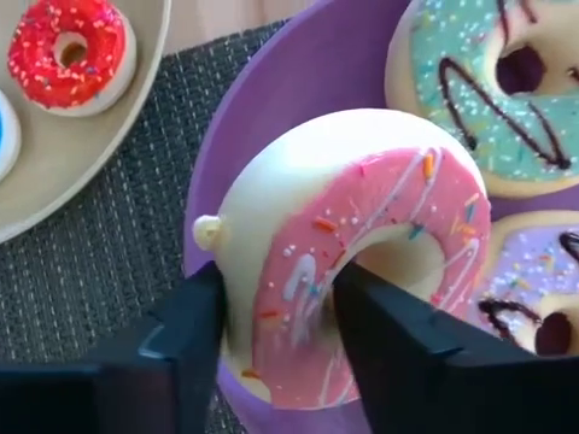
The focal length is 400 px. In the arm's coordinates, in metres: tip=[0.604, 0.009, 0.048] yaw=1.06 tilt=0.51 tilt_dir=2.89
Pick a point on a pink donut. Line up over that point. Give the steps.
Pink donut: at (361, 246)
Spot straight below the gripper: (288, 283)
Error right in the picture: about 0.017 m
Error up in the picture: about 0.010 m
Picture right, in the arm's axes = (cos(yaw), sin(yaw)) = (cos(1.06), sin(1.06)) = (0.489, 0.872)
Picture up, in the arm's axes = (-sin(yaw), cos(yaw)) = (-0.872, 0.489)
Move = error right * picture right + error up * picture up = 0.017 * (0.489, 0.872) + 0.010 * (-0.872, 0.489) = (0.000, 0.020) m
Target = tip + move = (0.604, 0.009) + (0.000, 0.020) = (0.604, 0.029) m
Distance to move = sqrt(0.000^2 + 0.020^2) = 0.02000 m
Already lined up (within 0.02 m)? 0.02000 >= 0.02, so no
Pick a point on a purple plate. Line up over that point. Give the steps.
Purple plate: at (281, 89)
Spot straight below the gripper: (288, 283)
Error right in the picture: about -0.004 m
Error up in the picture: about 0.072 m
Picture right, in the arm's axes = (cos(yaw), sin(yaw)) = (cos(1.06), sin(1.06)) = (0.489, 0.872)
Picture up, in the arm's axes = (-sin(yaw), cos(yaw)) = (-0.872, 0.489)
Move = error right * picture right + error up * picture up = -0.004 * (0.489, 0.872) + 0.072 * (-0.872, 0.489) = (-0.065, 0.032) m
Target = tip + move = (0.604, 0.009) + (-0.065, 0.032) = (0.539, 0.041) m
Distance to move = sqrt((-0.065)^2 + 0.032^2) = 0.072 m
Already lined up (within 0.02 m)? 0.072 >= 0.02, so no
